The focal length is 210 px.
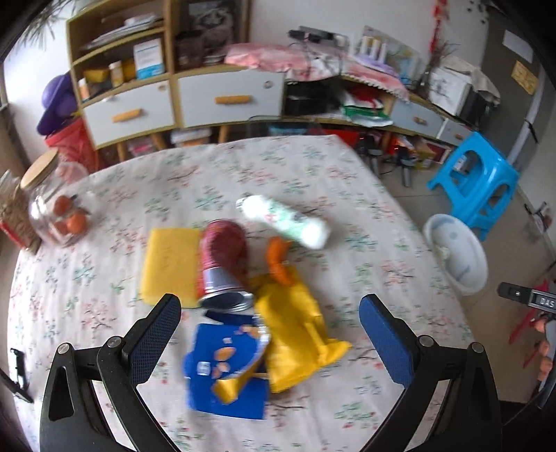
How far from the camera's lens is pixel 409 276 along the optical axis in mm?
242

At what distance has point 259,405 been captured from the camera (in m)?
0.138

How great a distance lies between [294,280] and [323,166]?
0.765 ft

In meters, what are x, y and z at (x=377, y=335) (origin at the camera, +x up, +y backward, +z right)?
(-0.046, -0.081, 0.048)

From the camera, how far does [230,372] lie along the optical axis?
15.5cm

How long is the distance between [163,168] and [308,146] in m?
0.276

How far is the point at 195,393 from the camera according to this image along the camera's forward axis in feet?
0.454

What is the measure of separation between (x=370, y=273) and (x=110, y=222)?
0.367 meters

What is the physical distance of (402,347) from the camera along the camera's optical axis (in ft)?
0.200

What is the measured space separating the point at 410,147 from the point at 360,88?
1.337 feet

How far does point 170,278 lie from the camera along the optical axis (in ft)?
0.612

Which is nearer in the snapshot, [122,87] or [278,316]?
[278,316]

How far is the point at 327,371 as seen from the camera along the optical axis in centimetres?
17.4

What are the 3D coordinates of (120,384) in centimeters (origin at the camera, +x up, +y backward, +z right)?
(-4.5, -3.9, -4.5)

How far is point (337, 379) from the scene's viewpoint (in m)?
0.168

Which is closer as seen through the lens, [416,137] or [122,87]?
[122,87]

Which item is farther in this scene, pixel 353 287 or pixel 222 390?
pixel 353 287

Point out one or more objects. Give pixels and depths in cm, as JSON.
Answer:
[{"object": "desk", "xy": [347, 181], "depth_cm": 34.4}, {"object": "red can", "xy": [222, 264], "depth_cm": 18.2}]
